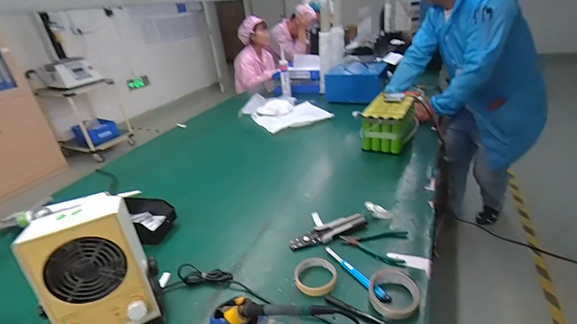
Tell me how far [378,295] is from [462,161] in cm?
117.4

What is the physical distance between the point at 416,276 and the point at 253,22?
197.0 centimetres

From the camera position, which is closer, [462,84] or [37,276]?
[37,276]

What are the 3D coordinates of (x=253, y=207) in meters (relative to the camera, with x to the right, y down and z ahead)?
(-0.096, 0.124, 0.830)

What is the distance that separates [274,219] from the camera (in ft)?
2.653

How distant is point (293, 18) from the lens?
2.325 meters

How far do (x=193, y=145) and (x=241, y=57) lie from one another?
114.2cm

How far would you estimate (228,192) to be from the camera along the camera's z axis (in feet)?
2.857

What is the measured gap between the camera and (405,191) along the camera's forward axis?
868 millimetres

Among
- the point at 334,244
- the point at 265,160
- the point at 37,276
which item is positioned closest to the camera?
the point at 37,276

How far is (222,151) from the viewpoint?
106.8cm

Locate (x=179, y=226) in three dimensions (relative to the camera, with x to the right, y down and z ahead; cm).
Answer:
(-29.4, 17.5, 82.3)

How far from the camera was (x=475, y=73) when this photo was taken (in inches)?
44.35

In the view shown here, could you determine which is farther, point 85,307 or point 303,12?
point 303,12

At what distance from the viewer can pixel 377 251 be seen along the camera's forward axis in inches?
26.36

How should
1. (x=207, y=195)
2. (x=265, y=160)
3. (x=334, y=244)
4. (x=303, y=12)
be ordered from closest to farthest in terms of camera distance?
(x=334, y=244), (x=207, y=195), (x=265, y=160), (x=303, y=12)

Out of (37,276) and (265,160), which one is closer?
(37,276)

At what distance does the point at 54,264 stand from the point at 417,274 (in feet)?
2.078

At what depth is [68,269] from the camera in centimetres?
47.5

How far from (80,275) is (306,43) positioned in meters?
2.245

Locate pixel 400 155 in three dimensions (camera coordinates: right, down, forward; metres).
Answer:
(0.381, -0.021, 1.036)

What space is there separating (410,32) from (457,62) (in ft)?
5.086

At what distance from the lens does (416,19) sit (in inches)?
98.69
